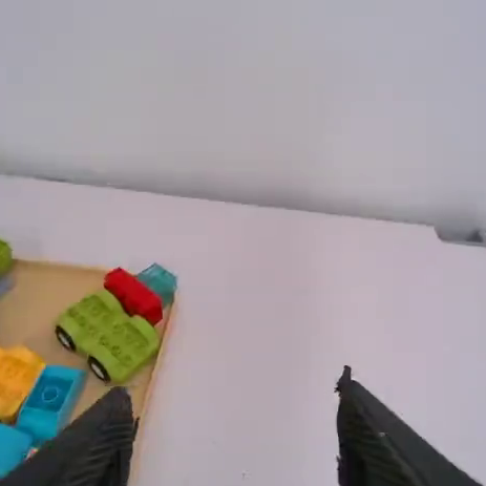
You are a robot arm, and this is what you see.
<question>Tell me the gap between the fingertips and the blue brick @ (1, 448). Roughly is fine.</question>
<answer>Around 11 inches</answer>
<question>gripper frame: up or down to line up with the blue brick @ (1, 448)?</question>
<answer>Down</answer>
